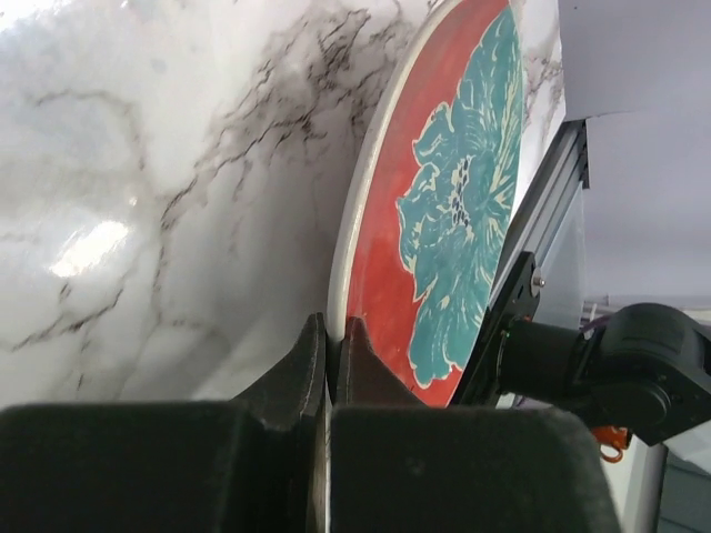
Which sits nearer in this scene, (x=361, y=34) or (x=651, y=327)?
(x=361, y=34)

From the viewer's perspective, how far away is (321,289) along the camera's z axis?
193mm

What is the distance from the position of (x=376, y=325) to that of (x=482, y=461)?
0.497 ft

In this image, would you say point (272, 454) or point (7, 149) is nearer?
point (272, 454)

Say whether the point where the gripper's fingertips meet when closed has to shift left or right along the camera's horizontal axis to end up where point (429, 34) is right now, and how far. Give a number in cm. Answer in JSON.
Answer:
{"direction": "right", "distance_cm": 2.9}

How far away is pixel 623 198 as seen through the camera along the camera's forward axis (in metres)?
0.544

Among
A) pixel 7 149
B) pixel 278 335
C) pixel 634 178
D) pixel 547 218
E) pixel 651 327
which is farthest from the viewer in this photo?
pixel 634 178

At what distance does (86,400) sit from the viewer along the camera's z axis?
121 mm

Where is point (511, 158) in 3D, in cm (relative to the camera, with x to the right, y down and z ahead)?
(9.4, -7.0, 26.5)

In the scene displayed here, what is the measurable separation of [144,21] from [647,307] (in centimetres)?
34.2

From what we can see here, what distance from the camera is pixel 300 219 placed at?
178 millimetres

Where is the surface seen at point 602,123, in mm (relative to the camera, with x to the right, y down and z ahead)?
(283, -172, 500)

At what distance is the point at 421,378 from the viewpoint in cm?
24.1

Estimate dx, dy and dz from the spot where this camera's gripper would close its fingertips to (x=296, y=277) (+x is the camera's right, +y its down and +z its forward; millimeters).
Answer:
(-19, -17, 30)

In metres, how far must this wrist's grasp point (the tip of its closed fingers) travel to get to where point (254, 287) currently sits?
0.038

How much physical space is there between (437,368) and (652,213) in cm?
44.7

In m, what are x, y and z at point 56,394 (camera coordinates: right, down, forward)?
(-0.081, 0.033, 0.115)

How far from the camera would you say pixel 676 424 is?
270 millimetres

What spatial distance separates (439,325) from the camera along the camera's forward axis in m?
0.248

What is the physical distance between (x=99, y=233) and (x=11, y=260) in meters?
0.021

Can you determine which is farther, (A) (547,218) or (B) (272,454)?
(A) (547,218)

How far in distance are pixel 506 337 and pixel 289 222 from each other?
9.50 inches

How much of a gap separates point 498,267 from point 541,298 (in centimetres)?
13.0

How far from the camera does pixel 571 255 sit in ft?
1.823

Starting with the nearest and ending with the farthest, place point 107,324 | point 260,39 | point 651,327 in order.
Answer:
point 107,324
point 260,39
point 651,327

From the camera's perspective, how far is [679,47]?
0.413 m

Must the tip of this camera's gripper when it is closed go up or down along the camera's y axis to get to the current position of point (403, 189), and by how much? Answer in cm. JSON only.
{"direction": "up", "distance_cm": 5.2}
